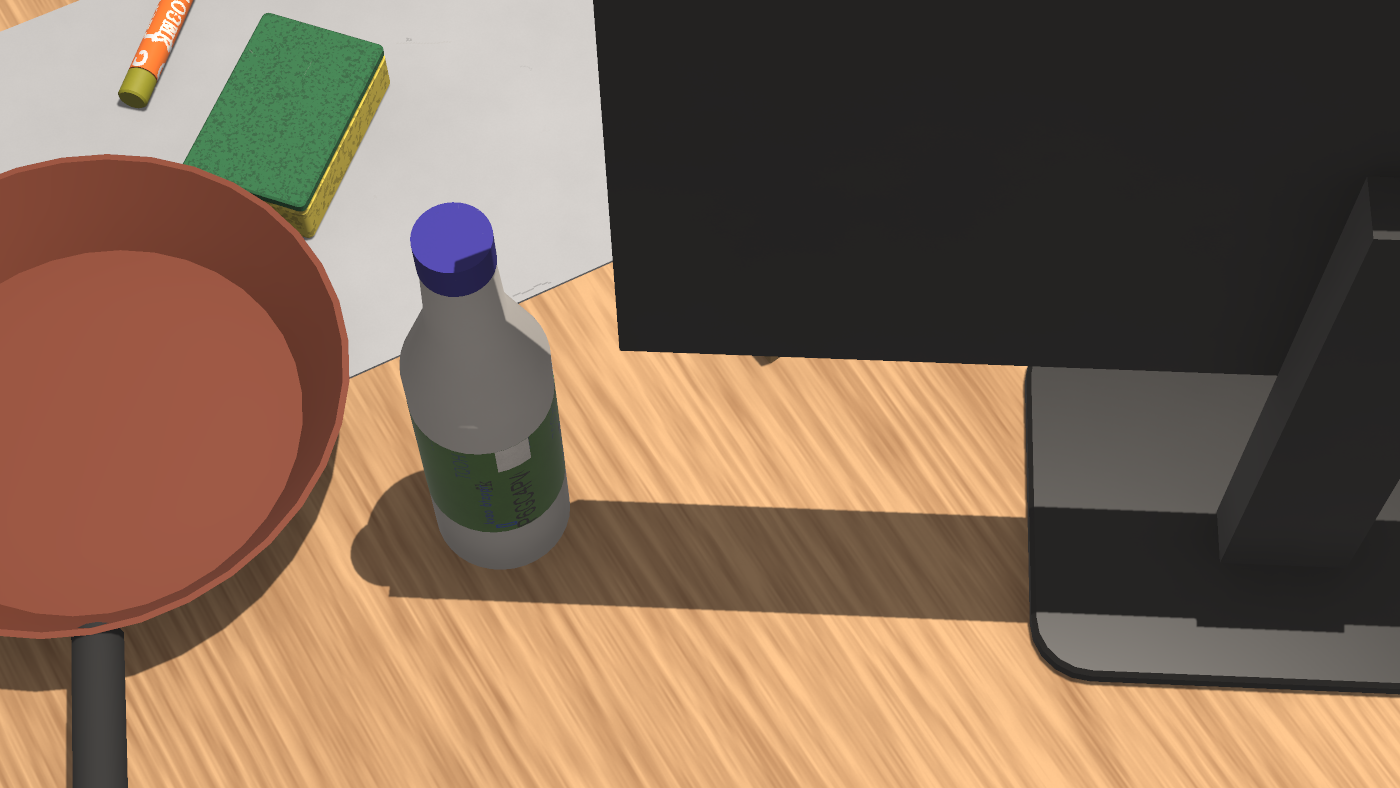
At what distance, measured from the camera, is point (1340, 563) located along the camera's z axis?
101.8 cm

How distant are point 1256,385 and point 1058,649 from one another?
0.162 metres

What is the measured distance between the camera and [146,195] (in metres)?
1.090

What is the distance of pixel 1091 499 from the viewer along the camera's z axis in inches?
40.87

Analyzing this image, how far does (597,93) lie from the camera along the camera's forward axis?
1151 millimetres

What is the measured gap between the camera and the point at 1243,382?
1.065 m

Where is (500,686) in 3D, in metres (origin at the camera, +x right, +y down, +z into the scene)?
(-0.086, 0.126, 1.009)

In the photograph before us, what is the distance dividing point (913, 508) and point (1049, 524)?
61mm

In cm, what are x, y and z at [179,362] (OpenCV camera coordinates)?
(-23.9, -1.4, 107.8)

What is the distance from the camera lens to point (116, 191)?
109.0 centimetres

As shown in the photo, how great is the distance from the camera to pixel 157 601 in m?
1.013

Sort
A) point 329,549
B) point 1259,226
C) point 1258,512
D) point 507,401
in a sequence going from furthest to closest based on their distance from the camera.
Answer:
point 329,549
point 1258,512
point 507,401
point 1259,226

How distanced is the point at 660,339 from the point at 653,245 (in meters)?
0.071

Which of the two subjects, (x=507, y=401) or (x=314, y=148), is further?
(x=314, y=148)

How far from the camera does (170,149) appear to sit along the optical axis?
1.137 metres

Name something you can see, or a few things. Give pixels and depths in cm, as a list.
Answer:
- sponge [293, 116]: 110.9 cm

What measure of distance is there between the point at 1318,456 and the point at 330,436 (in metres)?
0.414

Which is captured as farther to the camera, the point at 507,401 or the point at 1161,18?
the point at 507,401
